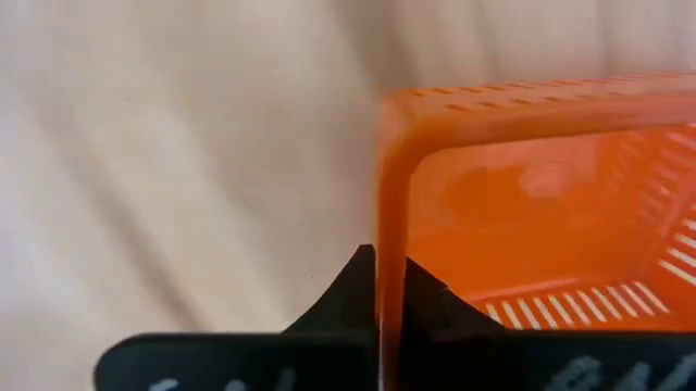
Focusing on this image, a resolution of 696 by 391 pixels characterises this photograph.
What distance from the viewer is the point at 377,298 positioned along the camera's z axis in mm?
74

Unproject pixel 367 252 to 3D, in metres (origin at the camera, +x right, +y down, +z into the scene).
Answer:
(0.006, 0.015, 0.100)

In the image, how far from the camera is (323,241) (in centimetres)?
16.1

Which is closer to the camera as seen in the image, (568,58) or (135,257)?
(568,58)

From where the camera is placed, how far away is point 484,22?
0.126 meters

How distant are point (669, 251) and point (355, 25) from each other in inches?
6.46

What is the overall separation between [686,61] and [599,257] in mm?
84

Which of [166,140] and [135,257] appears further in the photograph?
[135,257]

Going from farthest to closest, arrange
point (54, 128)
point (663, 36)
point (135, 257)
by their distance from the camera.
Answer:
point (135, 257) → point (54, 128) → point (663, 36)

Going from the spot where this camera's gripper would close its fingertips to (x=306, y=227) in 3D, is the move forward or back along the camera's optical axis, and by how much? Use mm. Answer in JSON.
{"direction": "forward", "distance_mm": 50}

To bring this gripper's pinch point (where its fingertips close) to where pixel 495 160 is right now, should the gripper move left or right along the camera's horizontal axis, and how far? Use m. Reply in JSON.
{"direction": "right", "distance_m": 0.049}

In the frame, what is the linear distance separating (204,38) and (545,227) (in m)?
0.159

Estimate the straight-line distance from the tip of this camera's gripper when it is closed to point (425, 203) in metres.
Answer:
0.045

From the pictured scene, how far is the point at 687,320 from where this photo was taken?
0.490ft

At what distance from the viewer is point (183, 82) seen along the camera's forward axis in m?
0.137

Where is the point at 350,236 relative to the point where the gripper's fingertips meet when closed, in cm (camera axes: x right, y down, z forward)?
(-0.8, -0.2, 5.1)

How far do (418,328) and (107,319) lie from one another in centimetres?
18.6

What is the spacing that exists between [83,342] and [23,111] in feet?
0.405

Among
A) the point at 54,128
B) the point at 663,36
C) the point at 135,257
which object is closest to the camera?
the point at 663,36

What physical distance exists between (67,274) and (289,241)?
0.114 metres

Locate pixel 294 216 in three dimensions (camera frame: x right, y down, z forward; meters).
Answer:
(-0.023, 0.008, 0.157)

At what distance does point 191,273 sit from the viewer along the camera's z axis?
0.171 meters

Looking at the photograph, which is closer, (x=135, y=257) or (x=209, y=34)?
(x=209, y=34)

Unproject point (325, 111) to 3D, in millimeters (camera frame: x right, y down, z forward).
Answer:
(-8, -35, 140)

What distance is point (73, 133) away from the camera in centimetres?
14.7

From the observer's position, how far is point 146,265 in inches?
6.69

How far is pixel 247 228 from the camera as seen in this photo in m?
0.160
